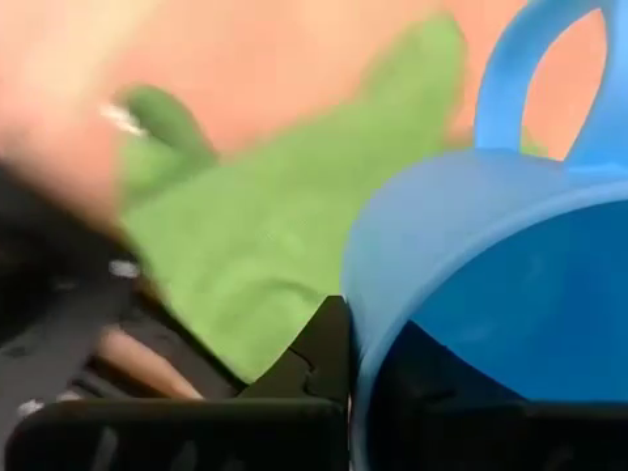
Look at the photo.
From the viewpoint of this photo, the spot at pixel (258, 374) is twenty-five centimetres away.
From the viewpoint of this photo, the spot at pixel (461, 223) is eight centimetres away.
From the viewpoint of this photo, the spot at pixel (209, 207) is twenty-three centimetres away.
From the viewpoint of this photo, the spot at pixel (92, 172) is twenty-five centimetres away.
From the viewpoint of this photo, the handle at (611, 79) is eight centimetres away.
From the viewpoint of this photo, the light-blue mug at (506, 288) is fourteen centimetres away.
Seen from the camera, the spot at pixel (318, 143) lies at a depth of twenty-three centimetres.
